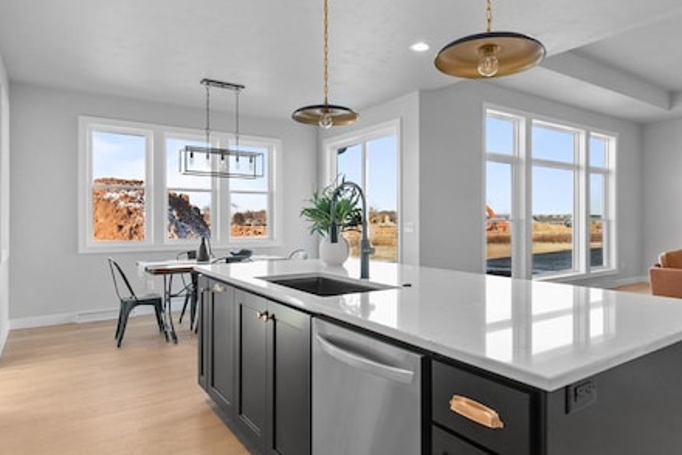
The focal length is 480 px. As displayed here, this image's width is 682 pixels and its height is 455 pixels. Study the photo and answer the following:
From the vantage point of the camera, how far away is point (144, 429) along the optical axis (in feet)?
9.22

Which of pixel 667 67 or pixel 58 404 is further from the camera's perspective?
pixel 667 67

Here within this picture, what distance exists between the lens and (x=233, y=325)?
8.35 ft

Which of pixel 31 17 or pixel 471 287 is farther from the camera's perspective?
pixel 31 17

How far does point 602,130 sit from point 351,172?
4132 millimetres

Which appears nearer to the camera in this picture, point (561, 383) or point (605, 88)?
point (561, 383)

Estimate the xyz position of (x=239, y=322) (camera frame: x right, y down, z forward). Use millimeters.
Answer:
(-507, 481, 2467)

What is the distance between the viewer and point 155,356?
4.23 metres

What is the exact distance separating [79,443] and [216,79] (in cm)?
372

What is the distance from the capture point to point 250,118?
6.78 meters

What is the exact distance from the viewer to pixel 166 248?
6.25 meters

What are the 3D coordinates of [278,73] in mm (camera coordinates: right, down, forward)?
(-640, -1612, 4972)

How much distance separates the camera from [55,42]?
4146mm

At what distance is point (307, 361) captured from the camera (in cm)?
181

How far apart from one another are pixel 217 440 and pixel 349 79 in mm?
3818

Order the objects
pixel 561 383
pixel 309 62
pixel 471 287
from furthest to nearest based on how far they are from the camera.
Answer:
pixel 309 62, pixel 471 287, pixel 561 383

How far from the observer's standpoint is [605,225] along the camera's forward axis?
7689mm

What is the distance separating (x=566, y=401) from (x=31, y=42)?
15.8 feet

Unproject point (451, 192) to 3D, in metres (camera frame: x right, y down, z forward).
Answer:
(1.35, -0.43, 5.65)

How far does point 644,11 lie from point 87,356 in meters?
5.21

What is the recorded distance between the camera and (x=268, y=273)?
2.69 metres

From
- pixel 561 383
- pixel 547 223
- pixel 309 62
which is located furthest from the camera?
pixel 547 223

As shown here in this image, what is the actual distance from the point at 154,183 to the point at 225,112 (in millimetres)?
1344
